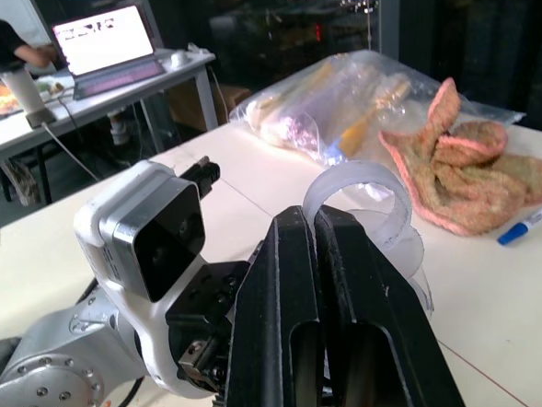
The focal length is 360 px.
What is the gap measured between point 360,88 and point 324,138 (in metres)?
0.157

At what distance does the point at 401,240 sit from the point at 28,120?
136.0cm

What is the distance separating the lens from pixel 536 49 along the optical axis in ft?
2.916

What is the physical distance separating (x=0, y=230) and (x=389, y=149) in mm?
612

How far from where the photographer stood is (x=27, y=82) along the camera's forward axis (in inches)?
45.84

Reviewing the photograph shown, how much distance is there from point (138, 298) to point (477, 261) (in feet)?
1.138

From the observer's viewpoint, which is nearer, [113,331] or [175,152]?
[113,331]

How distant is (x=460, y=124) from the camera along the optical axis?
506mm

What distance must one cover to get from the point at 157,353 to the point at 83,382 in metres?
0.071

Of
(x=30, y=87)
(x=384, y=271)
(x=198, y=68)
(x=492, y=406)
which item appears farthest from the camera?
(x=198, y=68)

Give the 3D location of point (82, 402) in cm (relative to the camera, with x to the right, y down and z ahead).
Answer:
(-10.3, 10.9, 19.4)

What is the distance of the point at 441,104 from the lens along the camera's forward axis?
50.6cm

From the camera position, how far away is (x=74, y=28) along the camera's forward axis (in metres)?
1.394

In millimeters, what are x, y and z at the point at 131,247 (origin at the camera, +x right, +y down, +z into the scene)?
(-48, 15, 123)

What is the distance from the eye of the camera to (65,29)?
54.61 inches

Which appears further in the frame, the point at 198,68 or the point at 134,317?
the point at 198,68

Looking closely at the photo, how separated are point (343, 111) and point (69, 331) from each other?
0.513 m

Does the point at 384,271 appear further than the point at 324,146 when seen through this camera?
No

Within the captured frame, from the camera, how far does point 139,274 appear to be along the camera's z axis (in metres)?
0.132

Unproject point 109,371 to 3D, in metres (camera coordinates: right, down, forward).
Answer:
(-0.090, 0.094, 0.199)

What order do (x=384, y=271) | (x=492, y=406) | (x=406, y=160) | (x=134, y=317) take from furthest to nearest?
(x=406, y=160) > (x=492, y=406) > (x=134, y=317) > (x=384, y=271)

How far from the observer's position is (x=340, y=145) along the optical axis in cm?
53.6

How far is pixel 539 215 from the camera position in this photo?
0.395m
